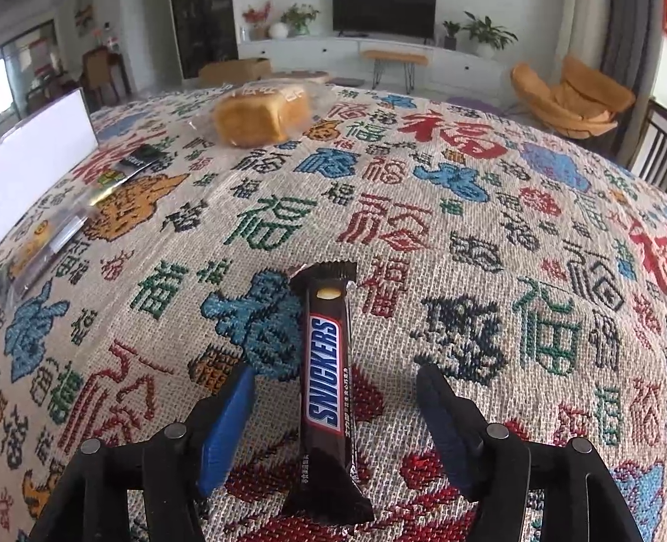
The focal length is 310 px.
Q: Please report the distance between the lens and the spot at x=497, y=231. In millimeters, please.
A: Maybe 180 millimeters.
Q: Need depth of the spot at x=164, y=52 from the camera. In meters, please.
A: It's 2.83 meters away.
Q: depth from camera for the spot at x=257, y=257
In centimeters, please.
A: Around 16 centimeters.
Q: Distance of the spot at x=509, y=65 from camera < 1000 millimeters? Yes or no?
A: no
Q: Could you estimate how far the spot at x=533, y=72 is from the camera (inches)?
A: It's roughly 51 inches from the lens.
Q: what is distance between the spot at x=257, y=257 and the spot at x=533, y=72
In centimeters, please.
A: About 208 centimeters.
